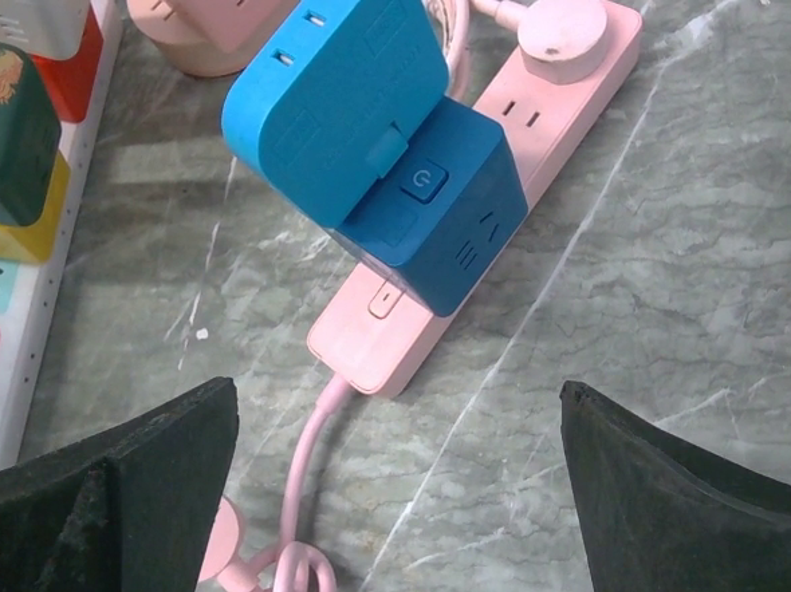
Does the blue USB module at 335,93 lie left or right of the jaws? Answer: left
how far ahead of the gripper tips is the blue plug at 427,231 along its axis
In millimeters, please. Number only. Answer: 59
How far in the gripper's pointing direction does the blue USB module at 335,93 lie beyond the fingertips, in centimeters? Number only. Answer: 6.4
